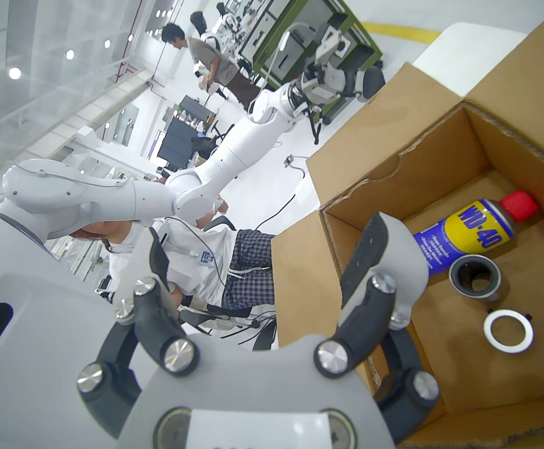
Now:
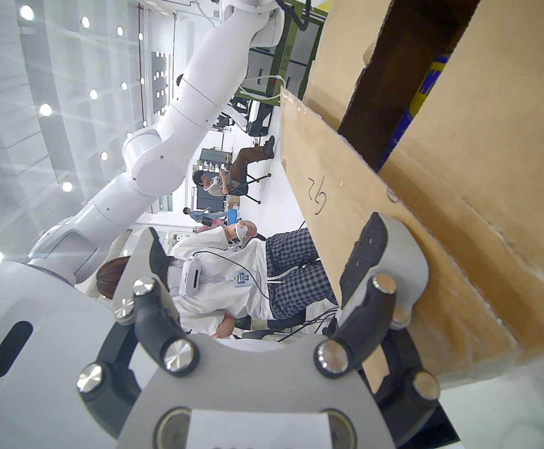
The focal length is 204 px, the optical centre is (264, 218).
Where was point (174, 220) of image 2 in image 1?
[127, 157]
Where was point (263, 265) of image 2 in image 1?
[228, 255]
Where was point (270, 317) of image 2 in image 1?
[218, 304]
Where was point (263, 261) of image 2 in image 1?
[230, 251]
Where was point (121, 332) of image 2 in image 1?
on the gripper
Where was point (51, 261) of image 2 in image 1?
[24, 214]
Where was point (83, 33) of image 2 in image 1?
out of view
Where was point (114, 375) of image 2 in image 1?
on the gripper
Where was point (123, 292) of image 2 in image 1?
on the gripper
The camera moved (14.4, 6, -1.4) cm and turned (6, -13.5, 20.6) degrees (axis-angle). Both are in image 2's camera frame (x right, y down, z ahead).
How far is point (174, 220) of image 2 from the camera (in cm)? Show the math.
In image 1: (127, 157)
Lens distortion: small
Corrected for the turn = (127, 157) rotated by (-6, 13.5, -20.6) degrees = (182, 222)
Disparity in x = 182 - 174 = 8 px, too small to triangulate
Depth ≈ 576.0 cm
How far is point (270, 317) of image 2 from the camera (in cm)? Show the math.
In image 1: (218, 304)
Lens distortion: small
Corrected for the turn = (218, 304) rotated by (-6, 13.5, -20.6) degrees = (303, 332)
Disparity in x = 303 - 270 = 33 px
Pixels from centre = 303 - 264 = 39 px
Depth = (focal length * move right - pixels from centre * move ahead) / disparity = (204 * 14.4 - 39 * (-1.4)) / 33 = (2937.6 - (-54.6)) / 33 = 2992.2 / 33 = 90.7 cm
